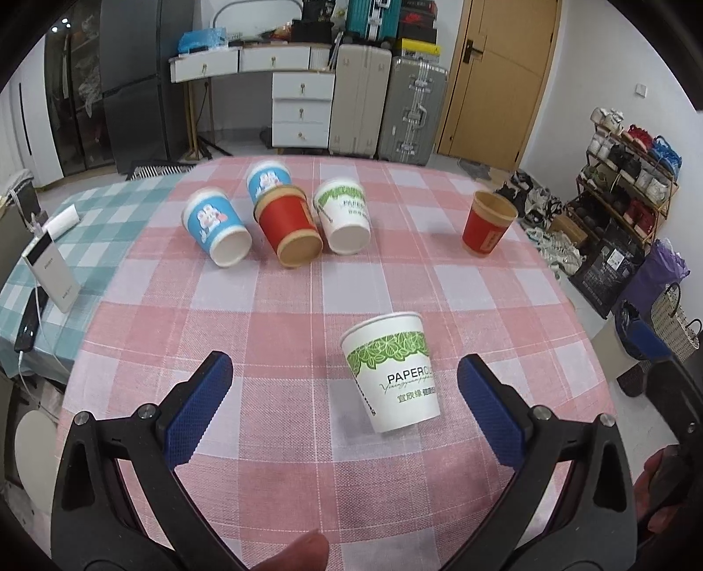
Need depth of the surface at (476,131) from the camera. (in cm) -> 195.8 cm
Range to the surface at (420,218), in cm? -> 44.1 cm
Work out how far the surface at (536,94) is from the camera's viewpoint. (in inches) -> 63.5 in
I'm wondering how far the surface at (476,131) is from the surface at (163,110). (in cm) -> 247.9 cm
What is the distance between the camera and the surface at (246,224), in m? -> 0.378 m
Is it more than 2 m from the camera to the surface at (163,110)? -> No
